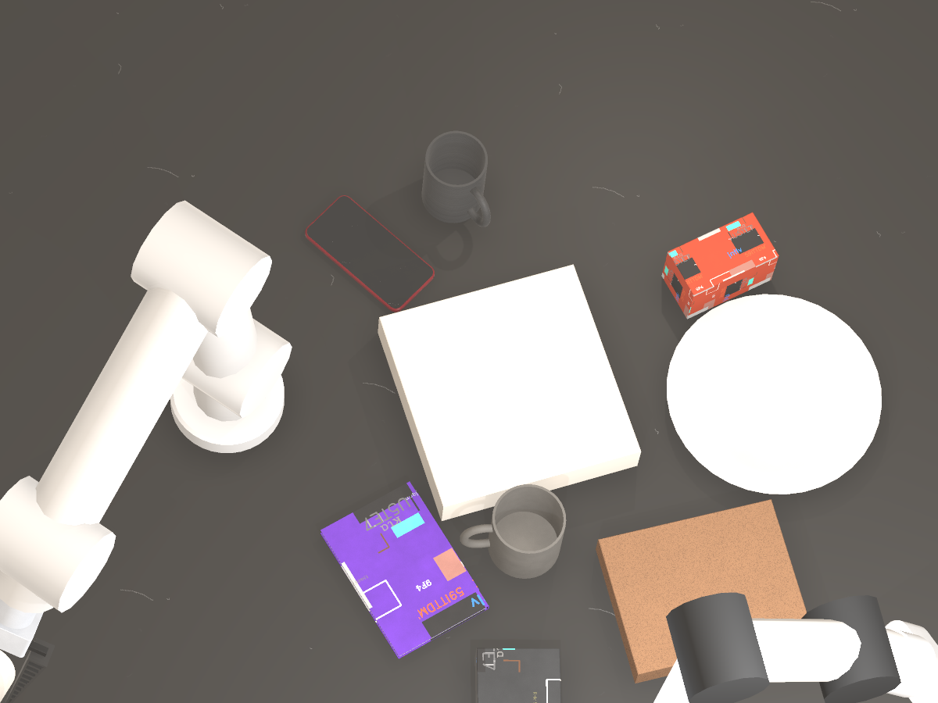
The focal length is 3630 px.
What depth would a depth sensor at the camera report for the mug seen at (456, 179)? Use m. Format: JSON
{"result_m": 4.52}
distance camera the book seen at (404, 569)
Use m. Format: JSON
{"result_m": 4.30}
Compute the depth of the box seen at (720, 265) in camera coordinates. Use m. Format: JSON
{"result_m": 4.41}
Could you estimate how far the spot at (434, 282) is from the camera? Use m. Format: JSON
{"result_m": 4.46}
I'd like the distance from the camera to the spot at (735, 533). Use m. Format: JSON
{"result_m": 4.32}
Report the depth value at the spot at (32, 54). Use m. Format: JSON
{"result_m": 4.55}
is the spot at (582, 44) closer than 3m to the camera
Format: JSON
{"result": false}
